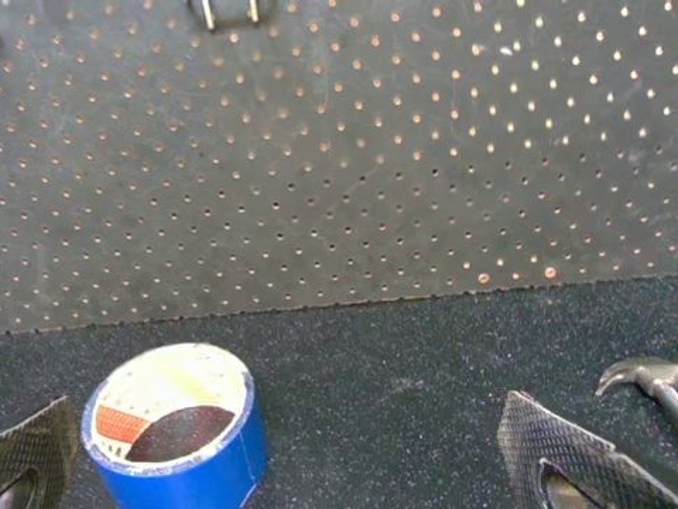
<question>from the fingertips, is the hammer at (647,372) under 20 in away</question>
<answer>Yep.</answer>
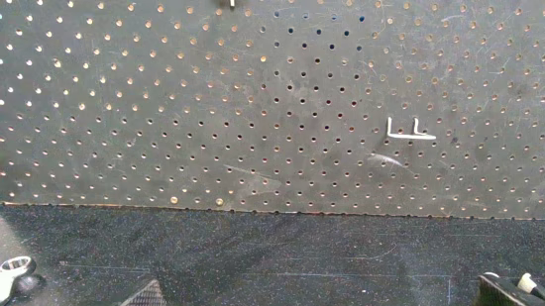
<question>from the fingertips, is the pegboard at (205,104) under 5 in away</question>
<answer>Nope.</answer>
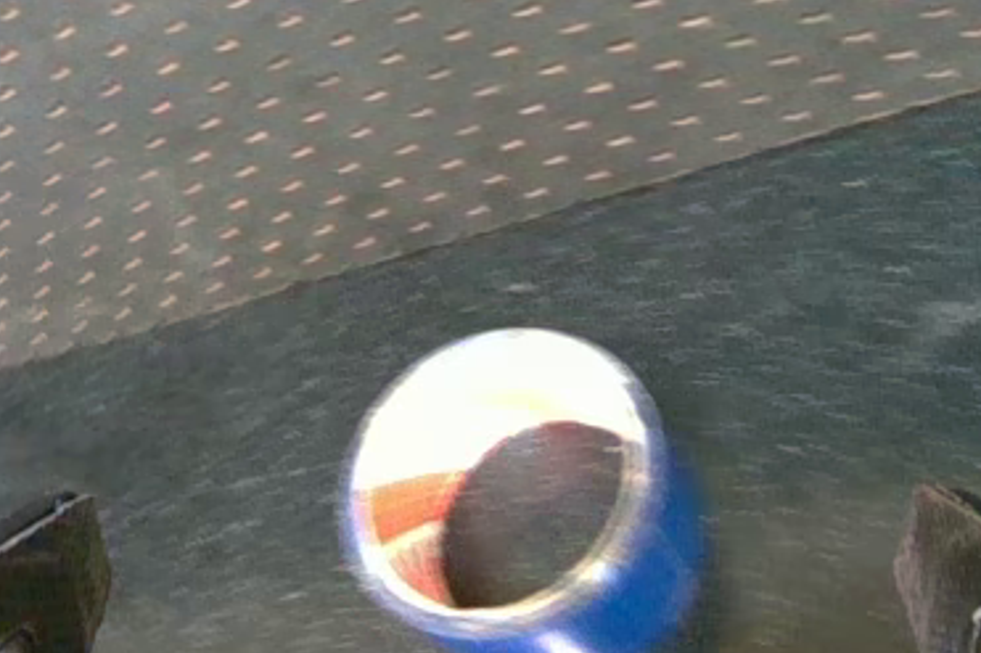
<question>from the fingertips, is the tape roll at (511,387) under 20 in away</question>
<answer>Yep.</answer>
